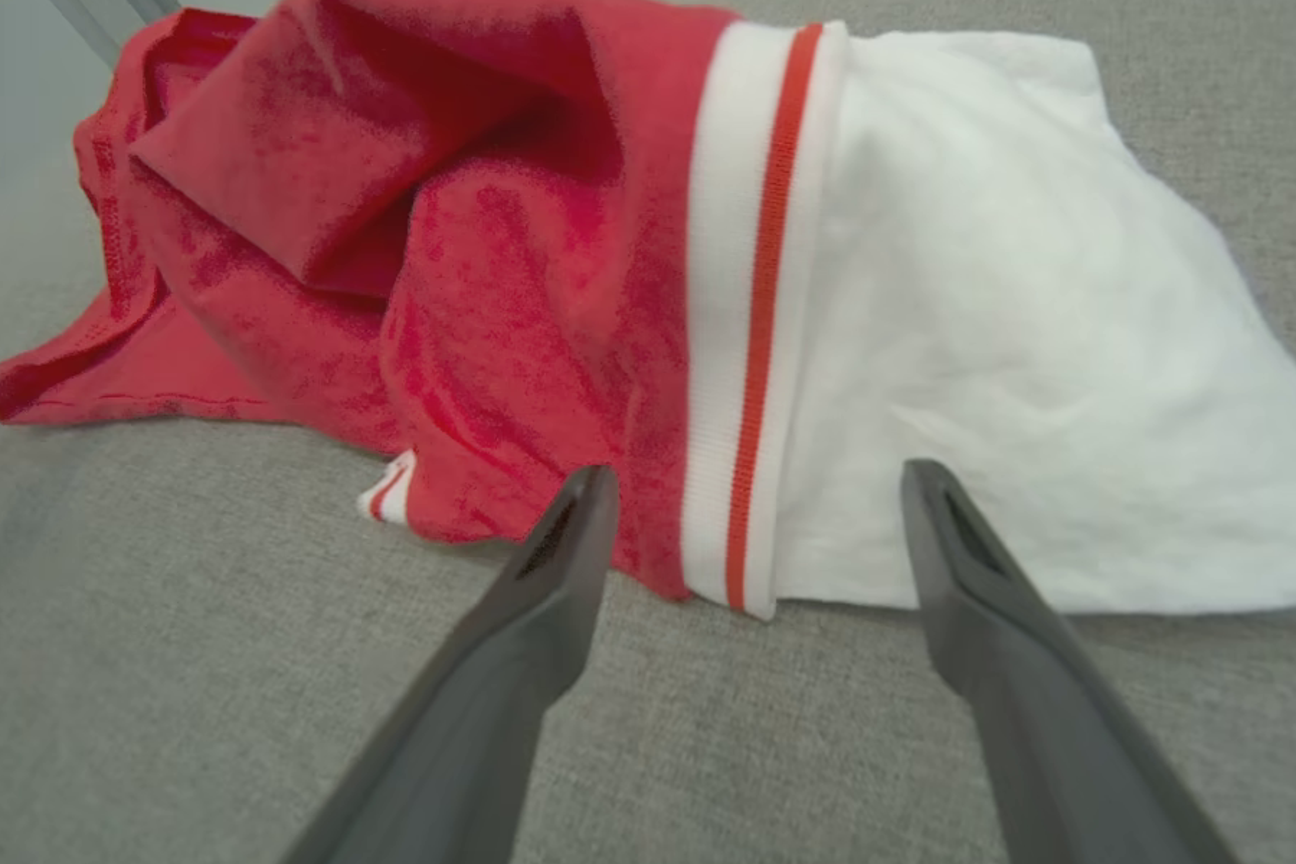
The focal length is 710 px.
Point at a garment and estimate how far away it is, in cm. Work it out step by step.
Position in the image: (540, 226)
Edge pixels: (681, 595), (751, 25)
Size in the image = √((751 - 681)² + (595 - 25)²) = 574 px
Real size ≈ 9.4 cm
Depth = focal length · real size / size in the image = 710 · 9.4 / 574 = 11.6 cm
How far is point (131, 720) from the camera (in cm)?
15.8
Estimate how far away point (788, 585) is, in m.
0.12
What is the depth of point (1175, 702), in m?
0.11
